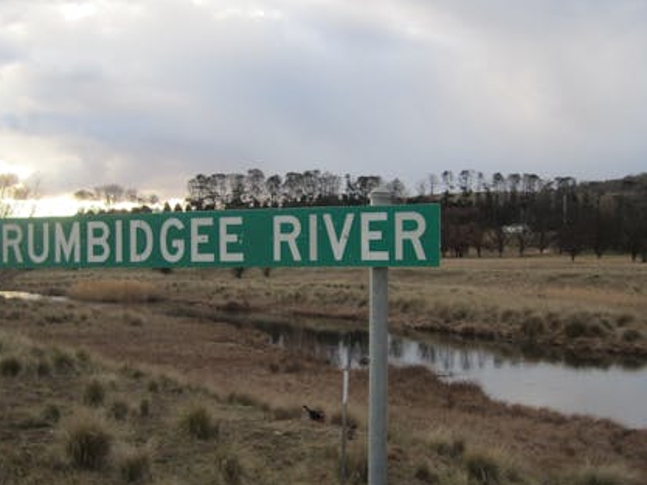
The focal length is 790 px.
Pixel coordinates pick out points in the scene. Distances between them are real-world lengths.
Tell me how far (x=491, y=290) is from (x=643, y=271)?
17.9 meters

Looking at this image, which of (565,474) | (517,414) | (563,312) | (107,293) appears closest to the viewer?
(565,474)

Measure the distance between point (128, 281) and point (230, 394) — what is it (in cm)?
4628

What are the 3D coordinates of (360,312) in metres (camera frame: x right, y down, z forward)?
(2.10, 3.98, 44.75)

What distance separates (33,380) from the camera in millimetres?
14205

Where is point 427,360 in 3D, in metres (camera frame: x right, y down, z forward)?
(3.81, 4.35, 28.97)

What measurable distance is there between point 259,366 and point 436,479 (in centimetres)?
1508

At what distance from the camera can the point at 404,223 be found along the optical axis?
104 inches

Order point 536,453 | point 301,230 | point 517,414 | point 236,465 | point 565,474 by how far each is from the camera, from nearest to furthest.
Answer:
point 301,230
point 236,465
point 565,474
point 536,453
point 517,414

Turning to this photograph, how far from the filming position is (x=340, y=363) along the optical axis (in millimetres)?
27629

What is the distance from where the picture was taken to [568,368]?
90.5 feet

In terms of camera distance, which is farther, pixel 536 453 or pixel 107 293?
pixel 107 293

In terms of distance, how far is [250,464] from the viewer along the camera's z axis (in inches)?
364

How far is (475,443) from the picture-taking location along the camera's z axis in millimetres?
11727

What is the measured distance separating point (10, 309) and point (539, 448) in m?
29.3

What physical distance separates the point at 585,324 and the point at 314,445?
2710 centimetres

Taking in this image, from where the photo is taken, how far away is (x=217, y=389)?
1578 cm

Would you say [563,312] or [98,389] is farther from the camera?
[563,312]

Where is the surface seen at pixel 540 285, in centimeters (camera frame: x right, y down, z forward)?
(1507, 305, 5498)

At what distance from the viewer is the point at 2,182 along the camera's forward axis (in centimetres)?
3185

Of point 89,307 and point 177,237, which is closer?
point 177,237

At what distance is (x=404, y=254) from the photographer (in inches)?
101

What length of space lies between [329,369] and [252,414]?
1234cm
